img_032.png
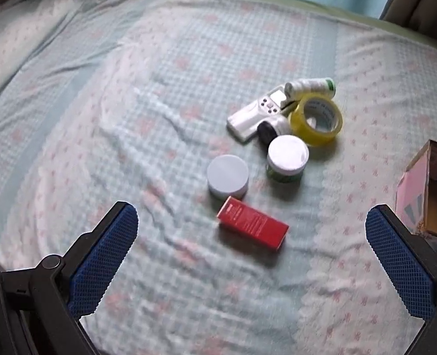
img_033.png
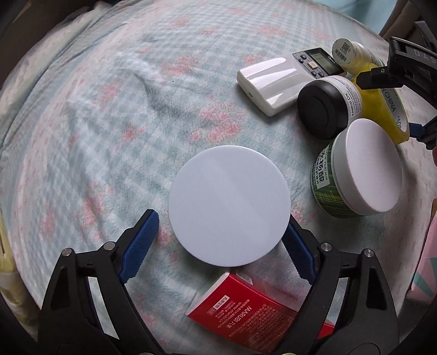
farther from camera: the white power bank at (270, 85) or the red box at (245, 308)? The white power bank.
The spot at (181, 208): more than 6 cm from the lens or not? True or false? True.
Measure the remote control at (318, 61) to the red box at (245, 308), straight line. 25.2 cm.
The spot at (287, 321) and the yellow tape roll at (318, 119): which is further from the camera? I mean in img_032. The yellow tape roll at (318, 119).
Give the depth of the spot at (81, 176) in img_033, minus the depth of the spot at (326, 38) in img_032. -49.1 cm.
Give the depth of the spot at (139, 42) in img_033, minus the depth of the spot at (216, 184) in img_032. -23.5 cm.
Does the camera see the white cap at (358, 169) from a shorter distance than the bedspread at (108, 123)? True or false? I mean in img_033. True.
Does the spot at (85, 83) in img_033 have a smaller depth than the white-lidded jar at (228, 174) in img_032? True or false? True.
